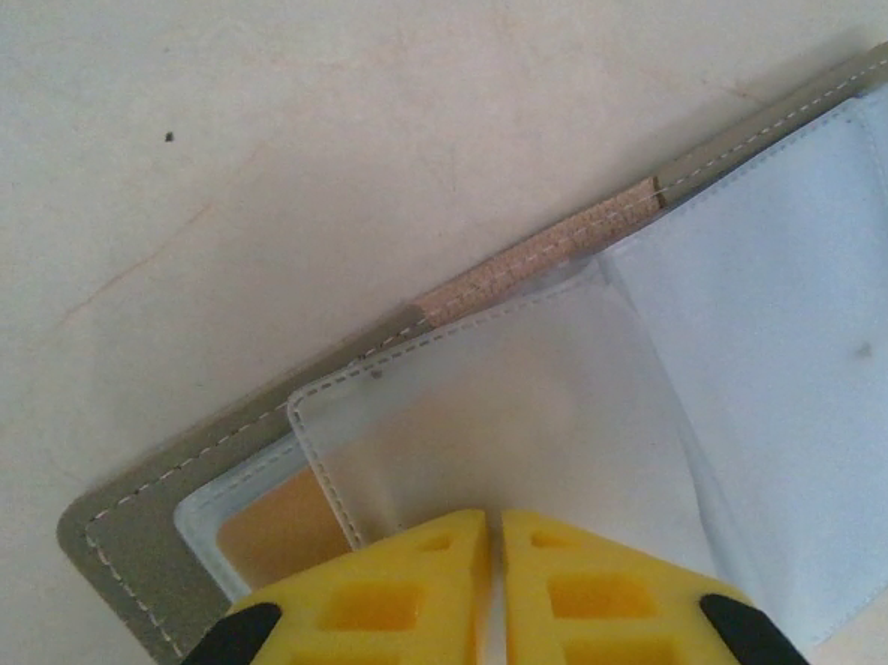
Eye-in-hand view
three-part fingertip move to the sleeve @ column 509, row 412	0.003m right, 0.017m up, 0.010m forward
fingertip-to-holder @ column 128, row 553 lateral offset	0.054m left
